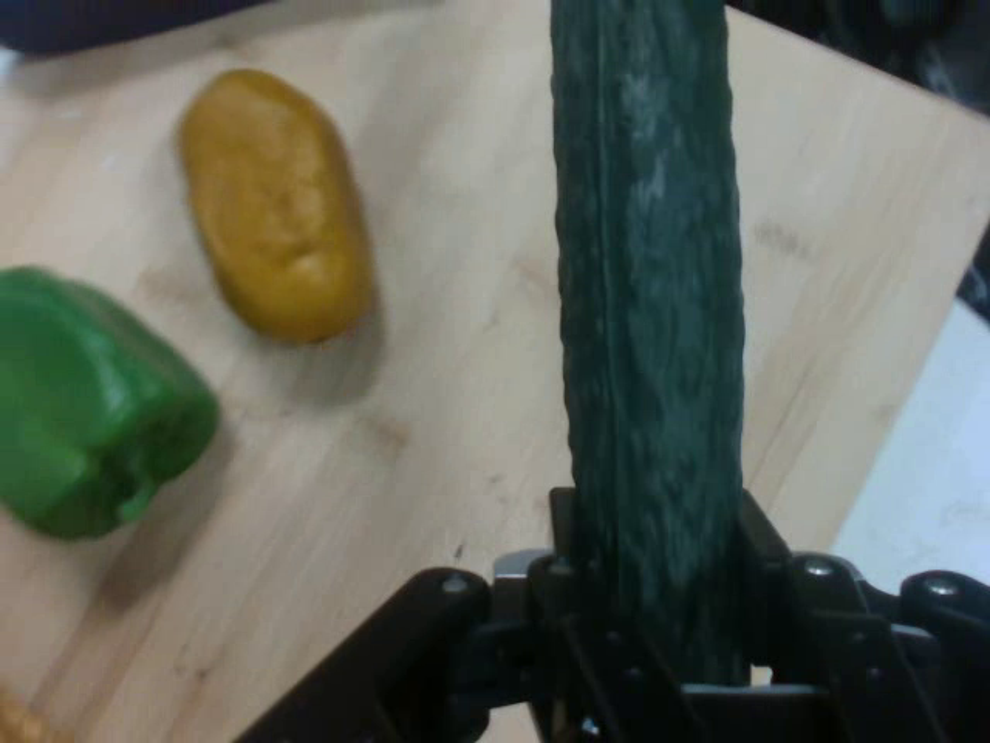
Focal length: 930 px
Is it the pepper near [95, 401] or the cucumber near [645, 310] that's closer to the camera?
Pretty sure it's the cucumber.

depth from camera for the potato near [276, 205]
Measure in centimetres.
Depth: 29.1 centimetres.

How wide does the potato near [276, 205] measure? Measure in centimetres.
5.4 centimetres

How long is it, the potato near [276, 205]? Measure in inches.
3.6 inches, roughly.

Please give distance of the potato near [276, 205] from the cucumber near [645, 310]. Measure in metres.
roughly 0.178 metres

